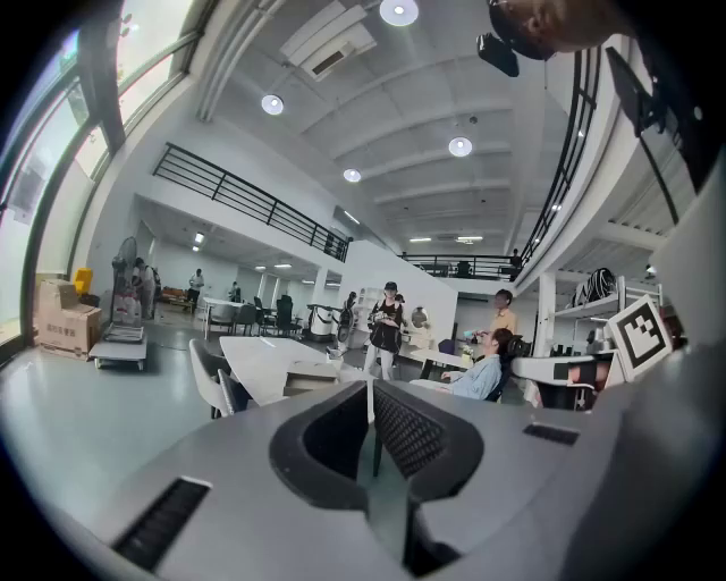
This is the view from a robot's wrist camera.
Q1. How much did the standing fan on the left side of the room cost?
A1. I can't tell the fan's price from a photo.

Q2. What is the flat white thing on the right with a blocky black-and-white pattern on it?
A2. It is a square visual marker, like those used for camera tracking.

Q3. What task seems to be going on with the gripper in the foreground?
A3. No clear task; the gripper looks empty

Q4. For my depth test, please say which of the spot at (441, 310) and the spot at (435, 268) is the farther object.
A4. the spot at (435, 268)

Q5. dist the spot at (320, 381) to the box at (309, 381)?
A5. 0.05 metres

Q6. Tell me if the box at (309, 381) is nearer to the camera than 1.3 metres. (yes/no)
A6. yes

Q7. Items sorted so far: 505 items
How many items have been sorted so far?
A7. So far, 505 items have been sorted.

